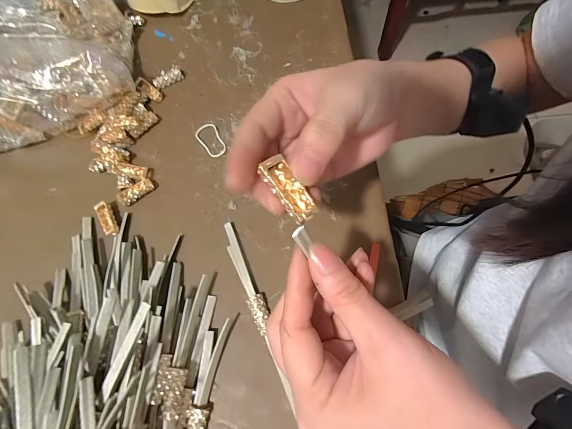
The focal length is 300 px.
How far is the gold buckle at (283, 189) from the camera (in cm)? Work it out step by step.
Edges: (267, 159), (310, 219)
Physical span ≈ 3.7 cm
Apparent span = √((310 − 267)² + (219 − 159)²) = 74 px
Distance = focal length × physical span ÷ apparent span = 300 × 3.7 ÷ 74 = 15.0 cm
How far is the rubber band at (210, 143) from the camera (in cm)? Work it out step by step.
Edges: (202, 125), (220, 157)
Physical span ≈ 4.2 cm
Apparent span = √((220 − 202)² + (157 − 125)²) = 37 px
Distance = focal length × physical span ÷ apparent span = 300 × 4.2 ÷ 37 = 34.1 cm
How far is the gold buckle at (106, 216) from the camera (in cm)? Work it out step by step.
Edges: (102, 201), (113, 236)
Physical span ≈ 3.7 cm
Apparent span = √((113 − 102)² + (236 − 201)²) = 37 px
Distance = focal length × physical span ÷ apparent span = 300 × 3.7 ÷ 37 = 30.0 cm
